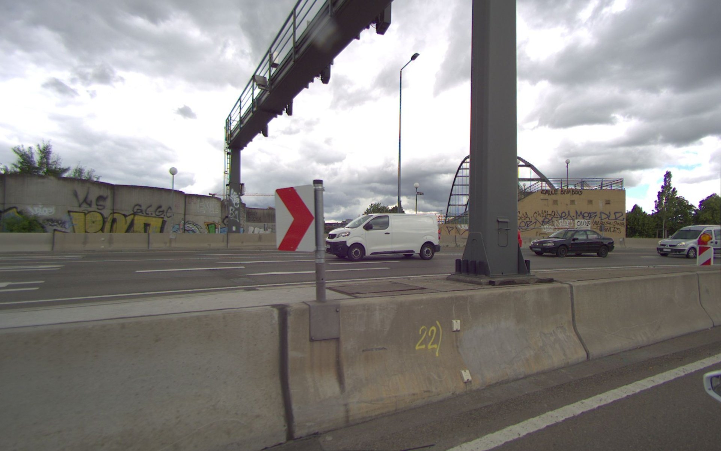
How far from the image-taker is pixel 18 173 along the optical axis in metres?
19.4

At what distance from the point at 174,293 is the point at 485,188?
20.3ft

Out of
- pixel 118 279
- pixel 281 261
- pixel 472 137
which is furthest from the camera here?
pixel 281 261

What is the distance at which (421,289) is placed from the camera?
370 centimetres

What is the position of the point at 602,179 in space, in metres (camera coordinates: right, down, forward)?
(19.62, -3.84, 30.27)

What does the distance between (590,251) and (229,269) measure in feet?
64.2

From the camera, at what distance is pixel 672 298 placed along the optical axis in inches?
227

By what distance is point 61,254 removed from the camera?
14119 mm

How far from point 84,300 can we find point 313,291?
4160 millimetres

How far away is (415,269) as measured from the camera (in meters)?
11.8

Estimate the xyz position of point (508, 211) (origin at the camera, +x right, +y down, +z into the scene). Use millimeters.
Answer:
(1848, -203, 4704)

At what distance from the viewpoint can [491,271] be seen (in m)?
4.54

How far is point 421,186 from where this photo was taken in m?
32.3

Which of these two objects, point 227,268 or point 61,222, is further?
point 61,222

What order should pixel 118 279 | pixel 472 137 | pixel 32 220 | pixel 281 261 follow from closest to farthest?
pixel 472 137 → pixel 118 279 → pixel 281 261 → pixel 32 220

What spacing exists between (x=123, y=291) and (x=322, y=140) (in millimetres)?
6832

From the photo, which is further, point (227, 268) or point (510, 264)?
point (227, 268)

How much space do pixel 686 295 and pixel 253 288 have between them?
7887mm

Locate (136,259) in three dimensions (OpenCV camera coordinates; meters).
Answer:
(-7.94, 1.05, 12.96)

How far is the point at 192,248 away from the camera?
1742cm

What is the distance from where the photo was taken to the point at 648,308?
17.6 feet

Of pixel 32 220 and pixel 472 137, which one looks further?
pixel 32 220

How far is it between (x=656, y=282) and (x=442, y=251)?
10.6m
